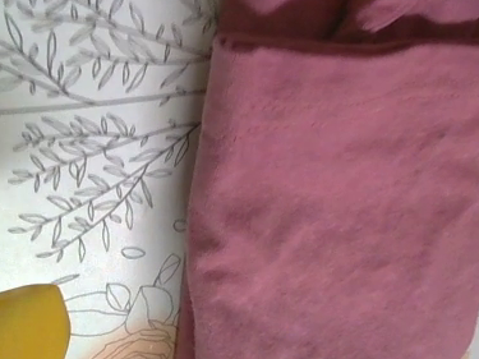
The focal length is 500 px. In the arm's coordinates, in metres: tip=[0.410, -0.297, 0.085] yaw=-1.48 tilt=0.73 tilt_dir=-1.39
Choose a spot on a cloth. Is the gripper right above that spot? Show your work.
Cloth: pixel (305, 327)
Where the gripper would land: (157, 183)
Error right in the image ≈ 0.037 m
Error up in the image ≈ -0.064 m
Image right, in the arm's axes = (cos(yaw), sin(yaw)) = (cos(-1.48), sin(-1.48)) = (0.091, -0.996)
Image up, in the arm's axes = (-sin(yaw), cos(yaw)) = (0.996, 0.091)
Move = error right · image right + error up · image up = 0.037 · (0.091, -0.996) + (-0.064) · (0.996, 0.091) = (-0.060, -0.043) m
Target = tip + move = (0.410, -0.297) + (-0.060, -0.043) = (0.350, -0.340) m
Length of the move = √((-0.060)² + (-0.043)²) = 0.074 m
Lined up (within 0.02 m)? 0.074 ≥ 0.02, so no
